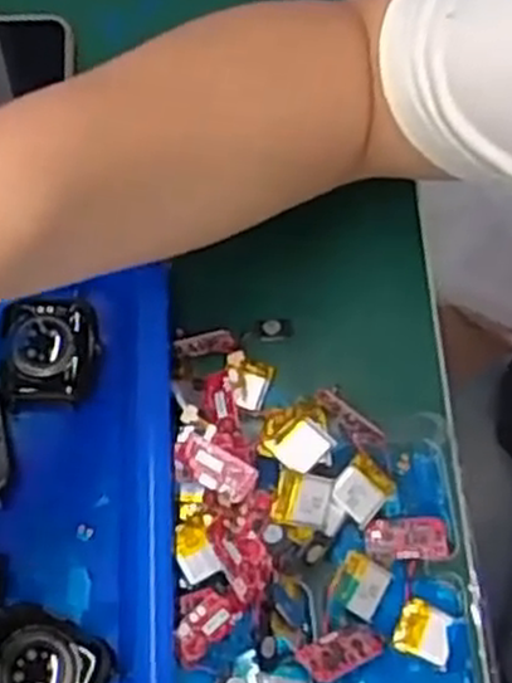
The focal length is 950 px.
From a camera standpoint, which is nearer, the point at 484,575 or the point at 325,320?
the point at 325,320

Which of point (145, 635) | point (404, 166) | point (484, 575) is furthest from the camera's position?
point (484, 575)

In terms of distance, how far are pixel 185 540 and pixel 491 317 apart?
535mm

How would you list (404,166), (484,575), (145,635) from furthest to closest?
(484,575) > (404,166) > (145,635)

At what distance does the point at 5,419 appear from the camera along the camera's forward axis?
1.143 feet

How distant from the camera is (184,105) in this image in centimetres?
28.1

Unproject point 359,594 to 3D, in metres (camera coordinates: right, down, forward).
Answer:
(0.036, 0.089, 0.336)

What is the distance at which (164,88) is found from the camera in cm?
27.4

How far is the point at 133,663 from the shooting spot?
320 millimetres

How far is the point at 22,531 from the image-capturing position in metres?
0.338

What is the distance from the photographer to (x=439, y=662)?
332 mm

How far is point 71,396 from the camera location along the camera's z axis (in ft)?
1.156

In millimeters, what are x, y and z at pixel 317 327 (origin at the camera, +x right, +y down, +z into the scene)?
(25, -5, 386)

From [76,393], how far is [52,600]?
0.245ft

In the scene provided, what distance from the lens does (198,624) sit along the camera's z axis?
12.89 inches

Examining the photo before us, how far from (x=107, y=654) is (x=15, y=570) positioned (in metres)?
0.045

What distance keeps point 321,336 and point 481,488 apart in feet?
0.687

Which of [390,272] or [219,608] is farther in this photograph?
[390,272]

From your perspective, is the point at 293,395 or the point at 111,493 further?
the point at 293,395

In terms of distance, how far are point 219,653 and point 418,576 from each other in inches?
3.02

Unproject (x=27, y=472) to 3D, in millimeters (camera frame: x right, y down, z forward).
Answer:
(-83, 47, 345)

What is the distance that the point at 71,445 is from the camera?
34.9 cm
